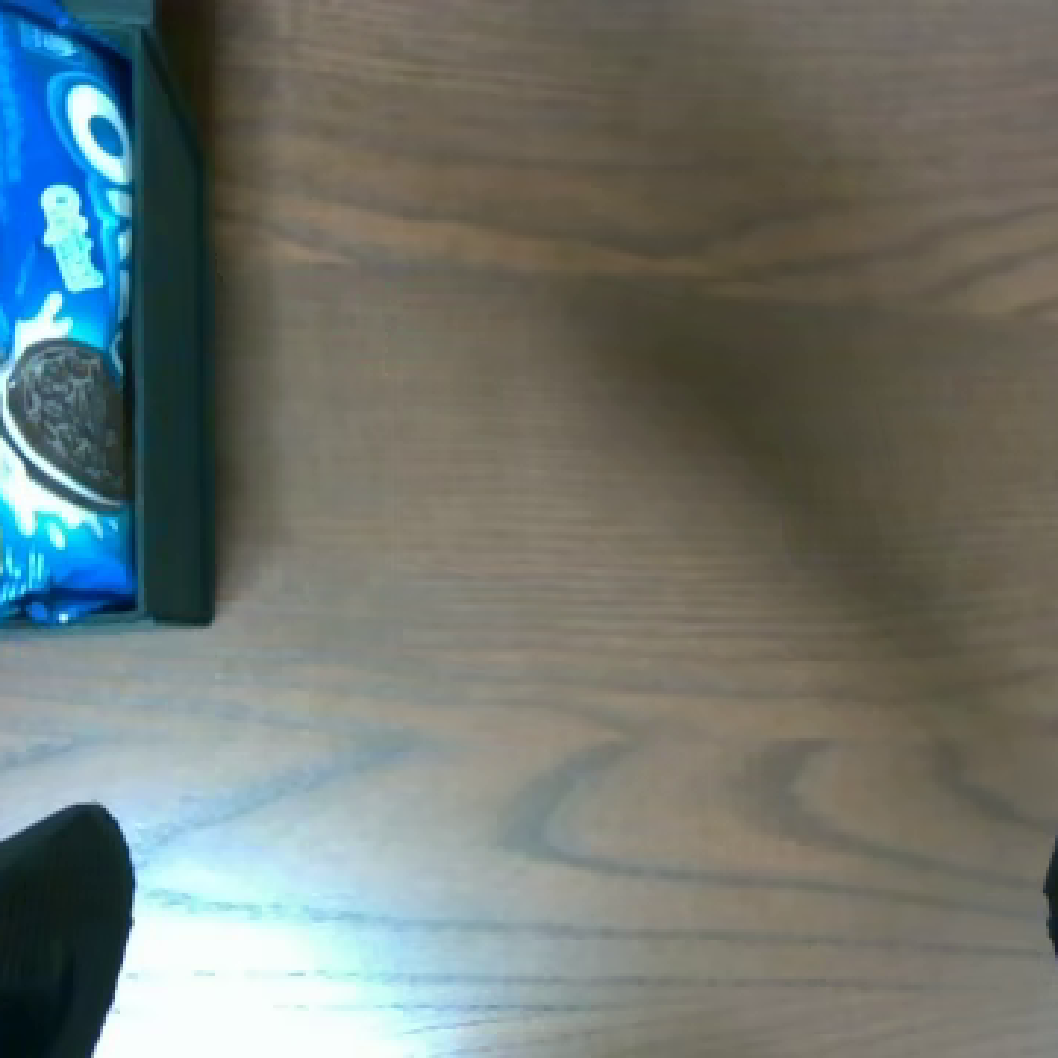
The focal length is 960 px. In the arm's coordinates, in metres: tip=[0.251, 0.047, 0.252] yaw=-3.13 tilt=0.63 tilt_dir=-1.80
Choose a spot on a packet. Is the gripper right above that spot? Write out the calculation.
Packet: at (45, 533)
Going straight down, the gripper lands at: (458, 743)
Error right in the image ~ -0.111 m
Error up in the image ~ 0.056 m
Image right, in the arm's axes = (cos(yaw), sin(yaw)) = (cos(-3.13), sin(-3.13)) = (-1.000, -0.012)
Image up, in the arm's axes = (-sin(yaw), cos(yaw)) = (0.012, -1.000)
Move = error right * image right + error up * image up = -0.111 * (-1.000, -0.012) + 0.056 * (0.012, -1.000) = (0.112, -0.055) m
Target = tip + move = (0.251, 0.047) + (0.112, -0.055) = (0.363, -0.008) m
Length of the move = sqrt(0.112**2 + (-0.055)**2) = 0.125 m
Lined up (within 0.02 m)? 0.125 >= 0.02, so no
